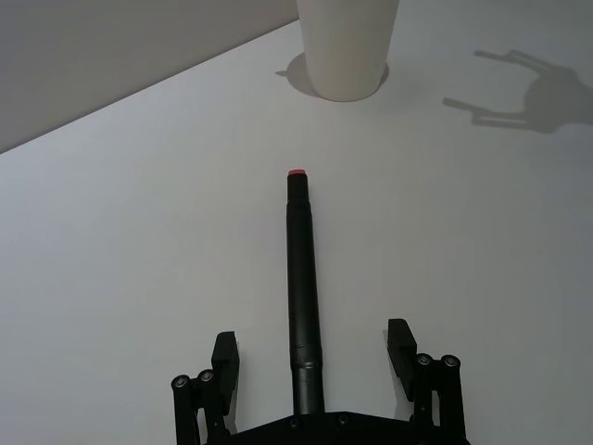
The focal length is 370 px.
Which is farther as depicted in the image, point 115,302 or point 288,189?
point 288,189

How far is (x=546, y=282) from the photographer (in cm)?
20.7

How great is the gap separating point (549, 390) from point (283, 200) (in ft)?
0.585

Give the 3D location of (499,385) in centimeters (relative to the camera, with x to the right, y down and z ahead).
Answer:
(9.9, 8.2, 17.7)

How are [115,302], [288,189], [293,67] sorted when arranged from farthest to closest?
[293,67], [288,189], [115,302]

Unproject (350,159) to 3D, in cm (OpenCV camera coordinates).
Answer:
(3.8, -4.1, 26.6)

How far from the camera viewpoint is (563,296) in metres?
0.201

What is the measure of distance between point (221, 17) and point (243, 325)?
30.2 centimetres

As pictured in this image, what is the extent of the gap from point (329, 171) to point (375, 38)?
0.103 metres

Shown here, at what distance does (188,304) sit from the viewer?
0.671 feet

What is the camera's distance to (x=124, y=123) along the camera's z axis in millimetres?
298

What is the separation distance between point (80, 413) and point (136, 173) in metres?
0.155

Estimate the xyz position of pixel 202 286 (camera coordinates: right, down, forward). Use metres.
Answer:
(-0.055, 0.040, 0.211)

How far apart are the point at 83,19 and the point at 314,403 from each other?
1.043ft

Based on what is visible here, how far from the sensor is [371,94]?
1.005 feet

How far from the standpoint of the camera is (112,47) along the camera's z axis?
30.7cm

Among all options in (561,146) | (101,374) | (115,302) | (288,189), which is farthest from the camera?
(561,146)

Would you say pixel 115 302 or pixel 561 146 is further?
pixel 561 146

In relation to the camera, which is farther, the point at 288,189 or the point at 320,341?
the point at 288,189

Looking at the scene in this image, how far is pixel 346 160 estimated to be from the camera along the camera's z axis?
0.266 meters

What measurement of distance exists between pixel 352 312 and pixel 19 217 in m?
0.225

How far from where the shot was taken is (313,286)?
19.8cm

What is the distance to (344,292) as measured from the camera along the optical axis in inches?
8.21
